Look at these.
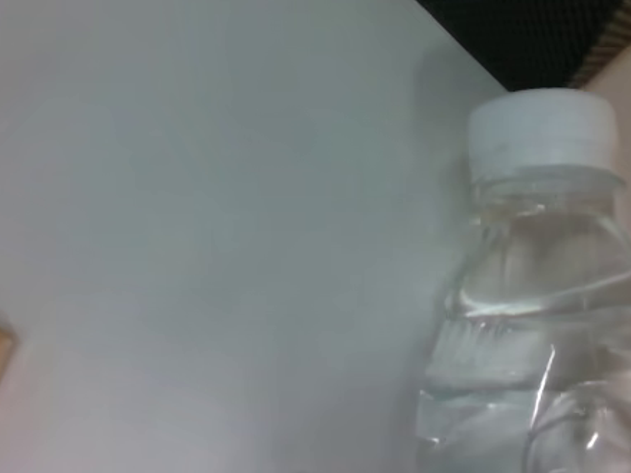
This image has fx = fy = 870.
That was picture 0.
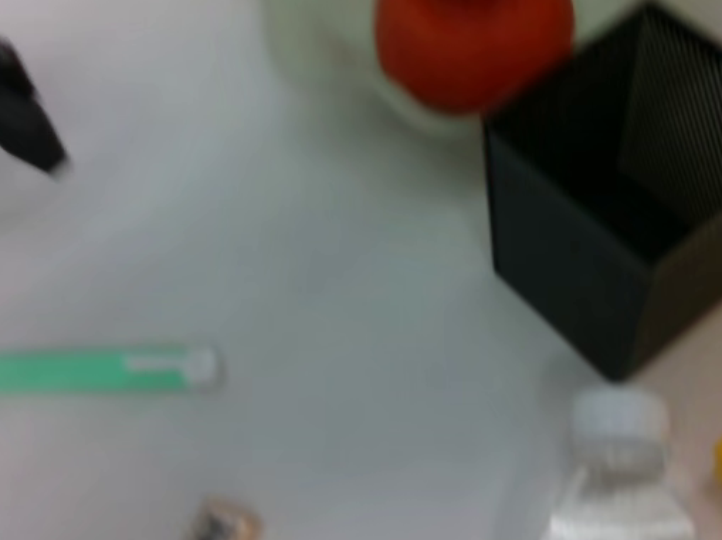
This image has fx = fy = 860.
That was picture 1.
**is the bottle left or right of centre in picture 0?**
right

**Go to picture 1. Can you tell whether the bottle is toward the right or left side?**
right

